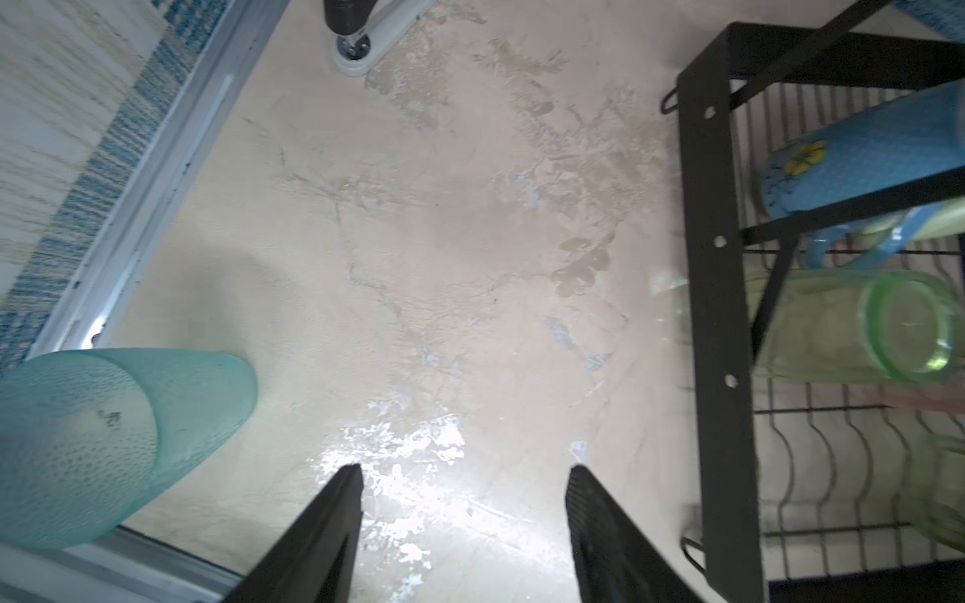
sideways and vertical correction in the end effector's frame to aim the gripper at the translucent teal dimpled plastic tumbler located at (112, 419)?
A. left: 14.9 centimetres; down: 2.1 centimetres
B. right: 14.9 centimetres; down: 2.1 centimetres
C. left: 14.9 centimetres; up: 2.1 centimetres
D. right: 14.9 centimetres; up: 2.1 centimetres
A
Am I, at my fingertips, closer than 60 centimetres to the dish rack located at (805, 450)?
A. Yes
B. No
A
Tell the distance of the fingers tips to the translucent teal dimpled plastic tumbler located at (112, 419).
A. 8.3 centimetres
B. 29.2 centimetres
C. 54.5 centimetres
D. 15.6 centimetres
D
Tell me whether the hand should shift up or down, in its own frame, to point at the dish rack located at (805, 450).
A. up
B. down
B
